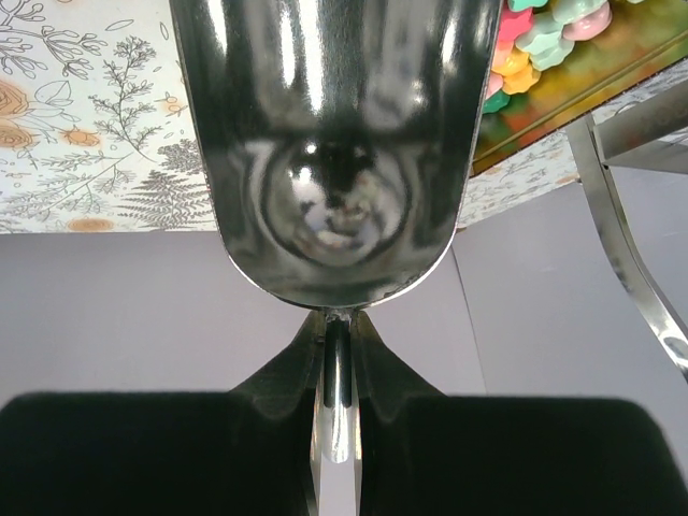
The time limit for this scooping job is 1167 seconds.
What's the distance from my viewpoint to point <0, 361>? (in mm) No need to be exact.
414 mm.
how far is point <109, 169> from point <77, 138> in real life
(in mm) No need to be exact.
49 mm.
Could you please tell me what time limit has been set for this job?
The time limit is 1167 seconds.
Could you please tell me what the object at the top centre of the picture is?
A shiny metal scoop
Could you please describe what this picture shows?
A black gripper holds a shiny metal scoop over a white surface printed with plants, with colourful rounded pieces on a golden surface nearby and a pale grey floor below.
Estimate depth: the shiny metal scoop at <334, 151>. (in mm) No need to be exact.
97 mm.
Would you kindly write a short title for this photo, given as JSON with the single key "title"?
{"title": "Gripper Holding a Metal Scoop Above a Botanical Print"}
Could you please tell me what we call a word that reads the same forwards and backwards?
A palindrome
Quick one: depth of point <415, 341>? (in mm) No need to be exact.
710 mm.
